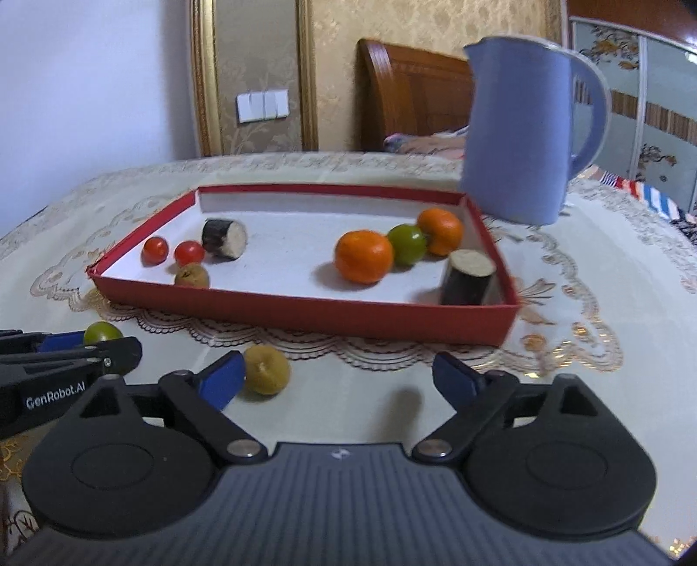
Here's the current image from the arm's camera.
**I want to know how far pixel (x=450, y=277) is from the camera. Answer in cm. Format: JSON**
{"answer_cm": 21.0}

**Estimate the camera's range to pixel (x=147, y=401). Answer in cm. Format: JSON**
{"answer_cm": 7.6}

**Between pixel (x=350, y=471) and pixel (x=561, y=132), how much farther out is the latter, in cm? Format: JSON**
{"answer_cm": 24.7}

**How far into the scene is pixel (x=272, y=168), counting from the camera, in cm? Format: JSON**
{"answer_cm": 55.2}

**How far away does pixel (x=208, y=333) sit from the point where this was shot, in cm? Format: JSON**
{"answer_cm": 20.9}

**Give an estimate of the distance between pixel (x=272, y=168) and pixel (x=167, y=344). Answer in cm. Format: JSON**
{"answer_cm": 42.5}

